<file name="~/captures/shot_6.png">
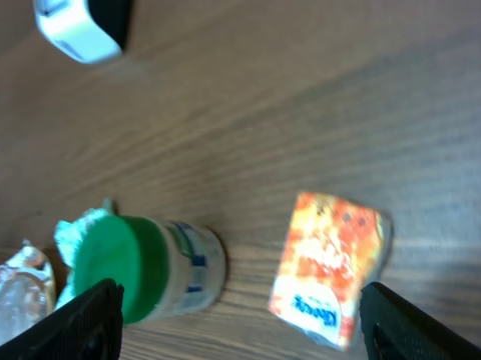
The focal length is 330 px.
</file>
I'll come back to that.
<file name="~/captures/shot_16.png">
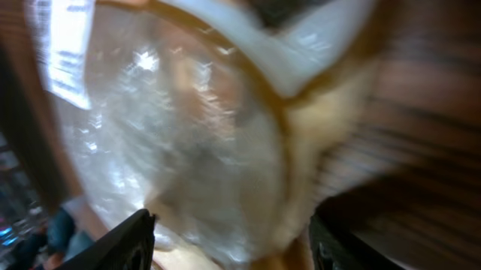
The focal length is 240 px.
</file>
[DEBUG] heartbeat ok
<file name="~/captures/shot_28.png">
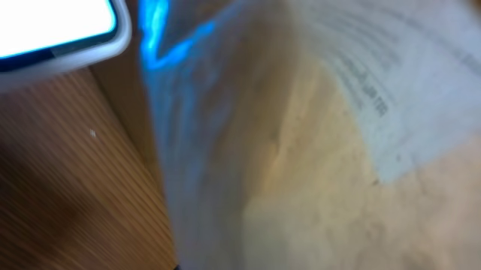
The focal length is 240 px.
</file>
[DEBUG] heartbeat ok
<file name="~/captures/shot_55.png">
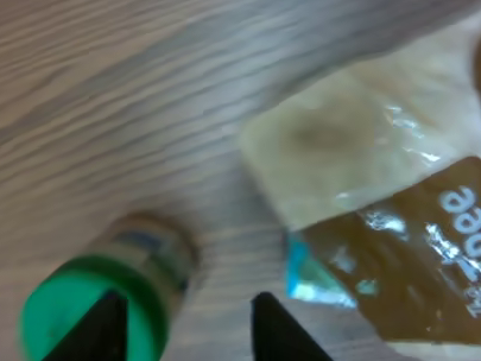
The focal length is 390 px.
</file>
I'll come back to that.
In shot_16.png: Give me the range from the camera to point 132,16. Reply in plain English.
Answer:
The range from the camera to point 132,16 is 0.117 metres.
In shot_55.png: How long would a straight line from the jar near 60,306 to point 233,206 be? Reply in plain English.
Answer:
The Euclidean distance from the jar near 60,306 to point 233,206 measures 0.107 metres.
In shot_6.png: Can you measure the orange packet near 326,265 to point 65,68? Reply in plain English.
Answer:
Measured in 3D, the distance from the orange packet near 326,265 to point 65,68 is 0.467 metres.
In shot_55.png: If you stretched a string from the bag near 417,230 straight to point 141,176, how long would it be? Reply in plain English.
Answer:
A straight line from the bag near 417,230 to point 141,176 would be 0.153 metres long.
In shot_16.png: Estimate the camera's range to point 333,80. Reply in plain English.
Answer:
Along the camera's viewing axis, point 333,80 is 0.070 metres out.
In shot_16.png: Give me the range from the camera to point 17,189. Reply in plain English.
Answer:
The distance from the camera to point 17,189 comes out to 0.357 metres.
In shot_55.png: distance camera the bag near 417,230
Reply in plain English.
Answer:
The distance from the camera to the bag near 417,230 comes out to 0.139 metres.
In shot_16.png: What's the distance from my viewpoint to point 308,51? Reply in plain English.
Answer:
Point 308,51 sits 0.073 metres from the camera.
